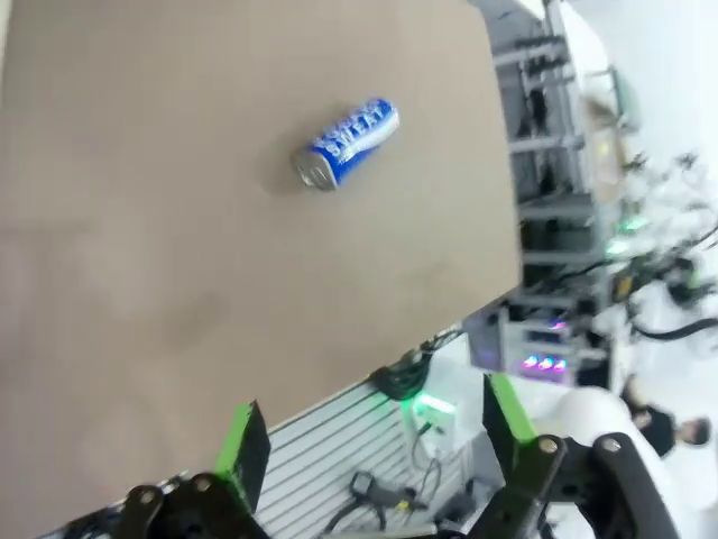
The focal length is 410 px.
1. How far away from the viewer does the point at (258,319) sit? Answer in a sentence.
The point at (258,319) has a depth from the camera of 42.1cm.
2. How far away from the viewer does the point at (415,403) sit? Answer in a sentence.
The point at (415,403) has a depth from the camera of 72.4cm.
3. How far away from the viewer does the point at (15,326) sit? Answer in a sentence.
The point at (15,326) has a depth from the camera of 23.6cm.
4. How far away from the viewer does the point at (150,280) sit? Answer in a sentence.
The point at (150,280) has a depth from the camera of 32.9cm.
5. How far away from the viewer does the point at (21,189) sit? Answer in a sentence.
The point at (21,189) has a depth from the camera of 23.6cm.
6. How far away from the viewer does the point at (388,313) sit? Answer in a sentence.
The point at (388,313) has a depth from the camera of 59.6cm.
